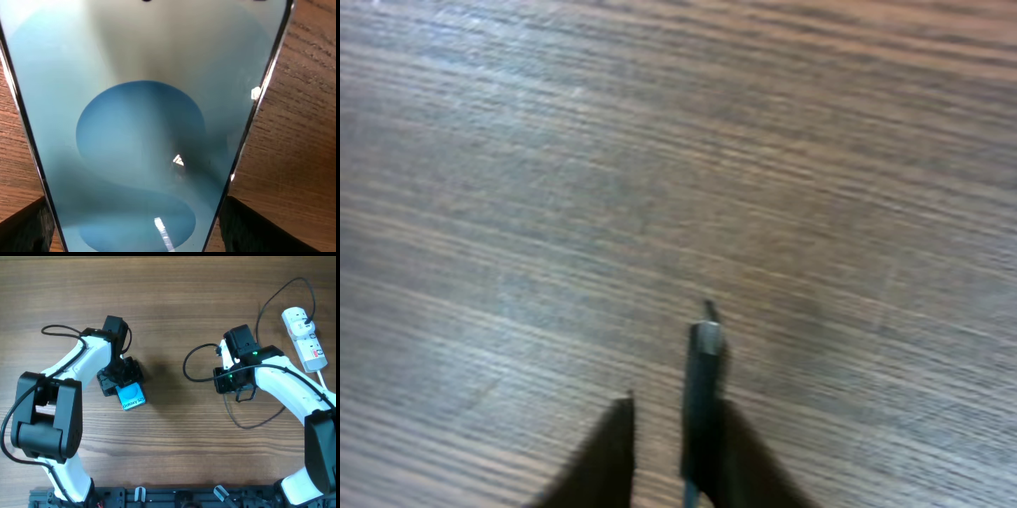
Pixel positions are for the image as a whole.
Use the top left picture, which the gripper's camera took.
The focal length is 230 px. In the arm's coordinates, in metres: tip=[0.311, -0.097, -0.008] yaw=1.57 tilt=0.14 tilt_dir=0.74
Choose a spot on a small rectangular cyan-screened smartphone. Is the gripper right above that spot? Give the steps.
Small rectangular cyan-screened smartphone: pixel (141, 141)
Spot straight below the gripper: (139, 207)
Error right in the picture ≈ 0.001 m
Error up in the picture ≈ 0.033 m
Picture right, in the arm's axes = (cos(yaw), sin(yaw)) = (cos(1.57), sin(1.57)) = (0.001, 1.000)
Picture up, in the arm's axes = (-sin(yaw), cos(yaw)) = (-1.000, 0.001)
Move = error right * picture right + error up * picture up = 0.001 * (0.001, 1.000) + 0.033 * (-1.000, 0.001) = (-0.033, 0.001) m
Goal = tip + move = (0.311, -0.097) + (-0.033, 0.001) = (0.278, -0.096) m
Distance to move = sqrt((-0.033)^2 + 0.001^2) = 0.033 m
Lined up (within 0.02 m)? 0.033 >= 0.02, so no
